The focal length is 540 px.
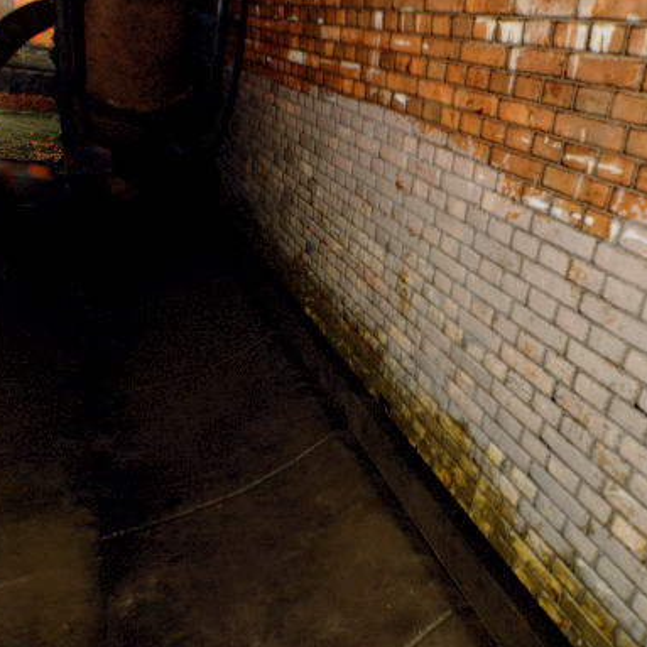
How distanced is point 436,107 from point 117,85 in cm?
335

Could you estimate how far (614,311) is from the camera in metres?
1.64

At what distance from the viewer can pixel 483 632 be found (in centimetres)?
230

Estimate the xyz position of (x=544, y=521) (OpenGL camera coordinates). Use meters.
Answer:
(0.88, -0.77, -2.07)

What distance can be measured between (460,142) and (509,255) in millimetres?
575

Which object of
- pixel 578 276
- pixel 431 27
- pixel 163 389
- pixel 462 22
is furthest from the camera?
pixel 163 389

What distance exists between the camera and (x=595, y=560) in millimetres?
1854

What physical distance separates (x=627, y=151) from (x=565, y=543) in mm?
1437

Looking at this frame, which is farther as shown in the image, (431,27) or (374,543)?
(374,543)

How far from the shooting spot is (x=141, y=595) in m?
2.81

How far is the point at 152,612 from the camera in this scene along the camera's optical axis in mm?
2734

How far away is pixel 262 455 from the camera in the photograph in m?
3.48

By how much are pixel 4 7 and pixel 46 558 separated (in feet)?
72.4

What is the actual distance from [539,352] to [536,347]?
2 centimetres

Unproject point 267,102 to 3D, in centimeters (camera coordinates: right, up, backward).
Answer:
(-44, 188, -457)

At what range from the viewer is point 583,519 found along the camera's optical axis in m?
1.88

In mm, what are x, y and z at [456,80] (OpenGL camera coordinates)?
(583, 1056, -2206)

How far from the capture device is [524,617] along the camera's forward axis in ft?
6.91

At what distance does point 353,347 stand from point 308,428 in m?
0.58

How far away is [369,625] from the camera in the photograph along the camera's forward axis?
250 centimetres

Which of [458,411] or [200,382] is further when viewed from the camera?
[200,382]

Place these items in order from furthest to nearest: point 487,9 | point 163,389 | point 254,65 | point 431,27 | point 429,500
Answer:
point 254,65 → point 163,389 → point 429,500 → point 431,27 → point 487,9

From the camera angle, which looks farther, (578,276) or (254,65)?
(254,65)
